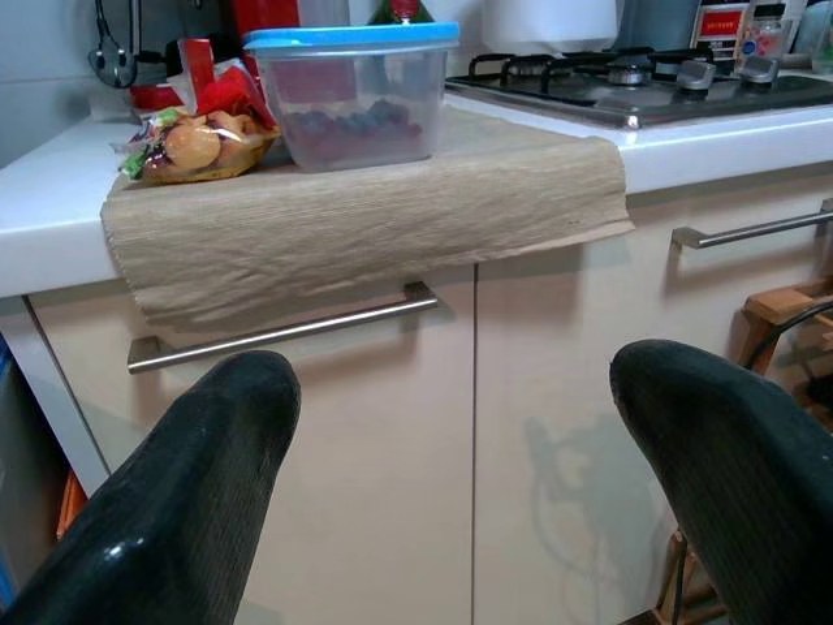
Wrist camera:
Operator: To grasp the container located at 362,116, what opening width is needed?
Robot: 11.0 cm
